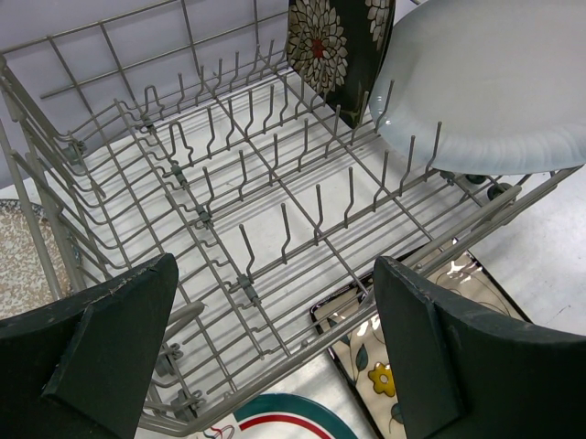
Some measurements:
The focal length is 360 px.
end effector lateral offset to the white plate near (493, 69): right by 0.22 m
remaining stroke from the jaw tips to the white plate near (493, 69): 0.28 m
